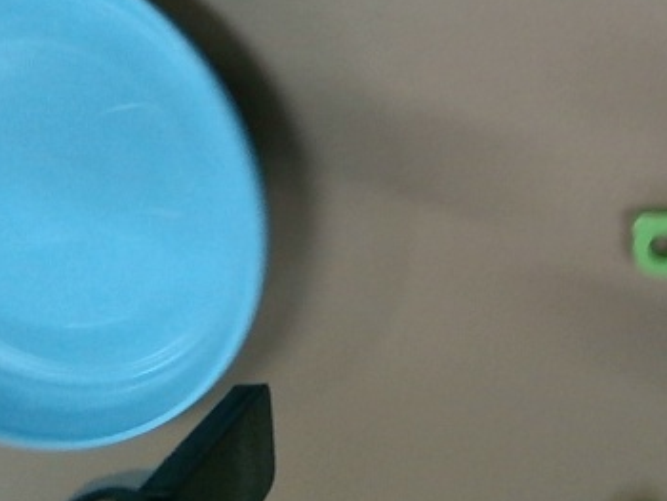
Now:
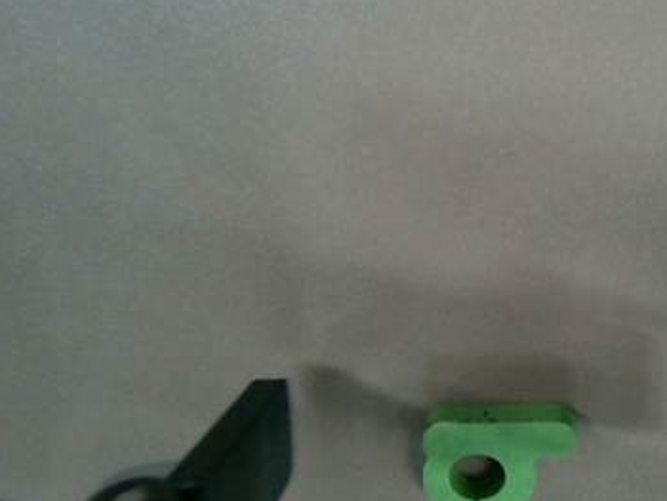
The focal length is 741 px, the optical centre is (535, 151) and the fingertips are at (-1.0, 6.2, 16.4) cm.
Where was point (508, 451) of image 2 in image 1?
out of view
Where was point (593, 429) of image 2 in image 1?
out of view
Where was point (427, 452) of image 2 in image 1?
[635, 234]
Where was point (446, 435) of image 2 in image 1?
[646, 224]
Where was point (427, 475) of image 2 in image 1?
[635, 246]
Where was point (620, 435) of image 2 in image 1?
out of view
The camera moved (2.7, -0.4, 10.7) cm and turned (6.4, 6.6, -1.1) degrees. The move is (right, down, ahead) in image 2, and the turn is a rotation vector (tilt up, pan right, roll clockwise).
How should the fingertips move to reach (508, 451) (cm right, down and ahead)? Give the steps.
Same point in image 1: out of view, so can't triangulate
Depth by eye ≈ 15.5 cm
Right of the camera = (x - centre x) × depth / focal length = (508 - 535) × 15.5 / 741 = -0.6 cm
Down from the camera = (y - centre y) × depth / focal length = (451 - 151) × 15.5 / 741 = 6.3 cm
From the fingertips = (right, down, depth) - fingertips = (-0.6, 6.3, 15.5) - (-1.0, 6.2, 16.4) = (0.4, 0.1, -0.9) cm
Would the fingertips close on that exact spot? yes
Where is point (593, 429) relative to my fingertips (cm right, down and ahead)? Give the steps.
Same point in image 1: out of view, so can't triangulate
Depth by eye ≈ 16.2 cm
Right of the camera = (x - centre x) × depth / focal length = (593 - 535) × 16.2 / 741 = 1.3 cm
Down from the camera = (y - centre y) × depth / focal length = (429 - 151) × 16.2 / 741 = 6.1 cm
From the fingertips = (right, down, depth) - fingertips = (1.3, 6.1, 16.2) - (-1.0, 6.2, 16.4) = (2.3, -0.1, -0.2) cm
Would the fingertips close on that exact spot? maybe
